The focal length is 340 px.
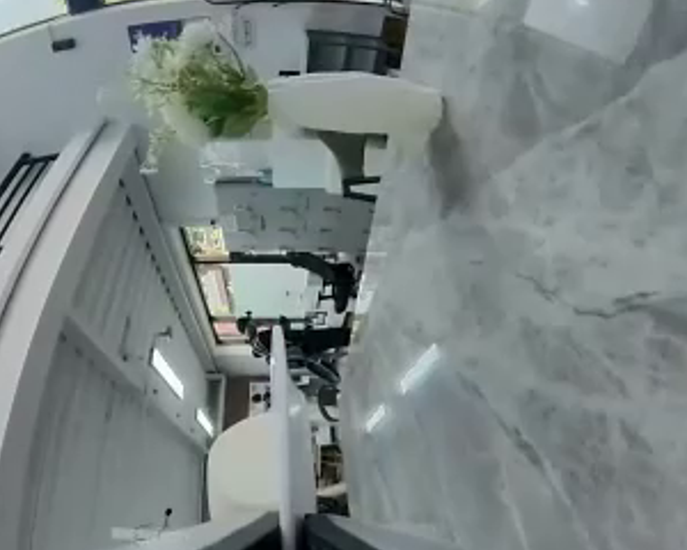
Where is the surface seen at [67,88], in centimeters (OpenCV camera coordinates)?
(-242.2, -186.3, 252.9)

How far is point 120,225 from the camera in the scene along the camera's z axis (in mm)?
3310

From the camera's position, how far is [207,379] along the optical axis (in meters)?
4.911

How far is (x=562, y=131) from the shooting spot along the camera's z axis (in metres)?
0.237

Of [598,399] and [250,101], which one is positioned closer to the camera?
[598,399]

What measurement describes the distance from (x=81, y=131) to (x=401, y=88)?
11.514 ft

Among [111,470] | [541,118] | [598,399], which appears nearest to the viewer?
[598,399]

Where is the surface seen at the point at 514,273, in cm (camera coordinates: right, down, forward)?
(14.7, -0.5, 29.3)

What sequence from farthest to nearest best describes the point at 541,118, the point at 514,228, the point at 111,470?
the point at 111,470 → the point at 514,228 → the point at 541,118

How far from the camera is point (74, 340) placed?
7.256 feet

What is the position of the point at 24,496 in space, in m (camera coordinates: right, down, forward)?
(-2.036, 1.323, 1.354)

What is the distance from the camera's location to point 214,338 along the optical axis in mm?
4984

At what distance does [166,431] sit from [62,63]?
4.453m

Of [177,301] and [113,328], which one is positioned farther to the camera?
[177,301]

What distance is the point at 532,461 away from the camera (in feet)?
0.771

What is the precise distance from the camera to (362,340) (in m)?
0.830

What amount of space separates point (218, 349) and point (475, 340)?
5019 millimetres

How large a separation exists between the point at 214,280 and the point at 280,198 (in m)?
2.327

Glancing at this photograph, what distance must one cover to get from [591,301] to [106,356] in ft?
10.459

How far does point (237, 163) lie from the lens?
3.141 meters

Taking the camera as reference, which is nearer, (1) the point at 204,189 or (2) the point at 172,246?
(1) the point at 204,189

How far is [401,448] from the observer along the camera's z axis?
52.3 centimetres

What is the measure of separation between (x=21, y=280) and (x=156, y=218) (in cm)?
225.3
